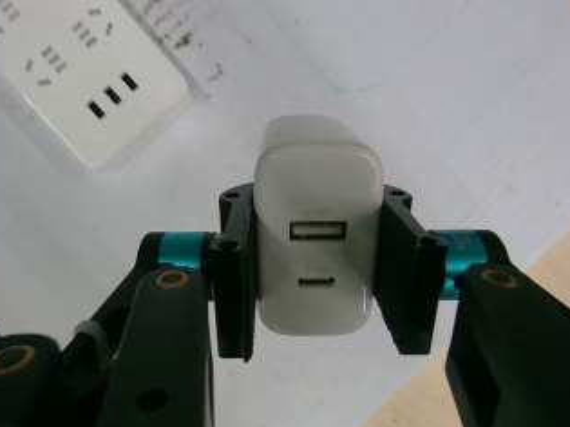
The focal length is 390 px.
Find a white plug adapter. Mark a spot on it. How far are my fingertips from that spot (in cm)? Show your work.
Where the fingertips would meet: pixel (303, 239), depth ≈ 11.2 cm
White plug adapter: pixel (319, 169), depth ≈ 9.6 cm
Forward = object depth - fingertip depth = 9.6 - 11.2 = -1.6 cm
Right of the fingertips ≈ 0.3 cm
Down from the fingertips ≈ -1.8 cm
Total distance = √(forward² + right² + down²) = √((-1.6)² + 0.3² + (-1.8)²) = 2.4 cm
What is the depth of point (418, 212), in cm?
30.7
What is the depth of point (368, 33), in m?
0.298
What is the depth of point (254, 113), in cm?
29.1
